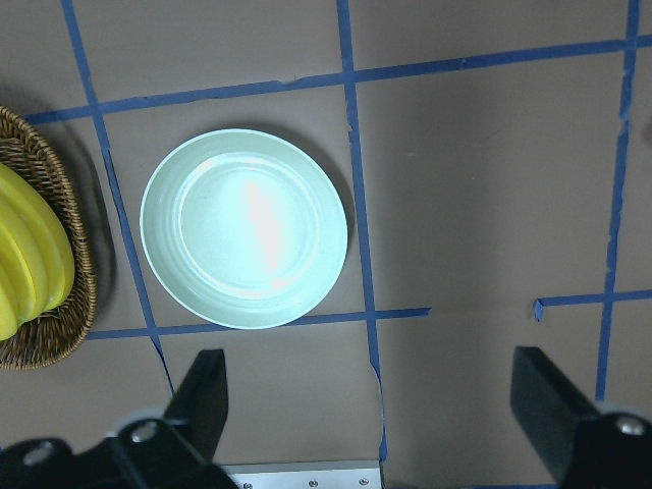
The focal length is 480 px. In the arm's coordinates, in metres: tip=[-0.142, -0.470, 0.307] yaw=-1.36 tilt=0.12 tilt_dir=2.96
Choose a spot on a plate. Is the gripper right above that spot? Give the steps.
Plate: pixel (242, 221)
Going straight down, the gripper lands at: (367, 183)
Offset right in the image: about -0.121 m
Offset up in the image: about -0.034 m
Image right, in the arm's axes = (cos(yaw), sin(yaw)) = (cos(-1.36), sin(-1.36)) = (0.209, -0.978)
Image up, in the arm's axes = (-sin(yaw), cos(yaw)) = (0.978, 0.209)
Move = offset right * image right + offset up * image up = -0.121 * (0.209, -0.978) + (-0.034) * (0.978, 0.209) = (-0.059, 0.111) m
Target = tip + move = (-0.142, -0.470) + (-0.059, 0.111) = (-0.201, -0.359) m
Length of the move = sqrt((-0.059)^2 + 0.111^2) = 0.126 m
Lined up (within 0.02 m)? 0.126 >= 0.02, so no
